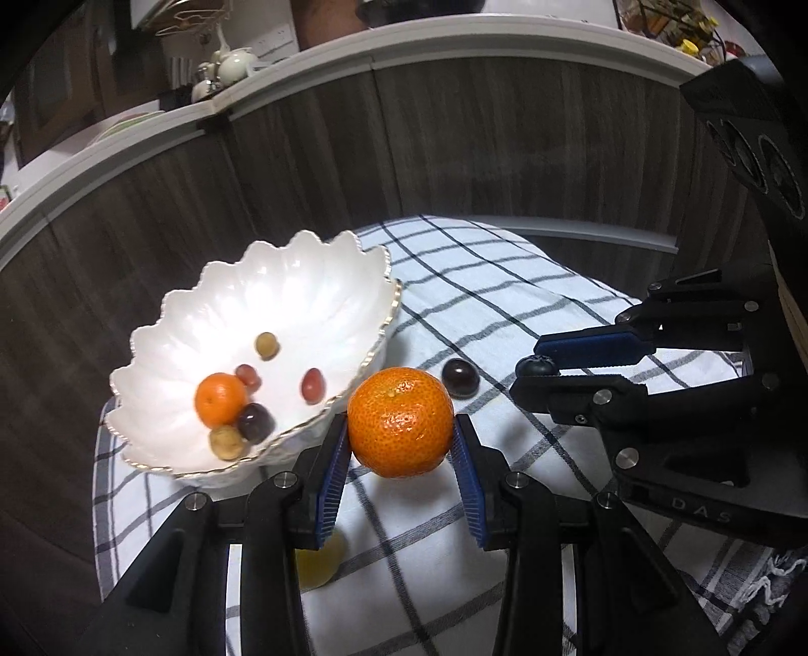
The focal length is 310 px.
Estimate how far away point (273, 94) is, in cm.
42.5
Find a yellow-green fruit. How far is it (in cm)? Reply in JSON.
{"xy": [315, 565], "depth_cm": 11.6}
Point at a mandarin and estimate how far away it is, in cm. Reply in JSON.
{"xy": [399, 413], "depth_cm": 10.4}
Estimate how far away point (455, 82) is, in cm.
36.5
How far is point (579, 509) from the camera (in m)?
0.062
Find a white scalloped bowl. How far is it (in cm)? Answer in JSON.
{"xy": [329, 299], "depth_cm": 31.1}
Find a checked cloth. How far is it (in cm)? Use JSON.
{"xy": [413, 586], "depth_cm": 12.7}
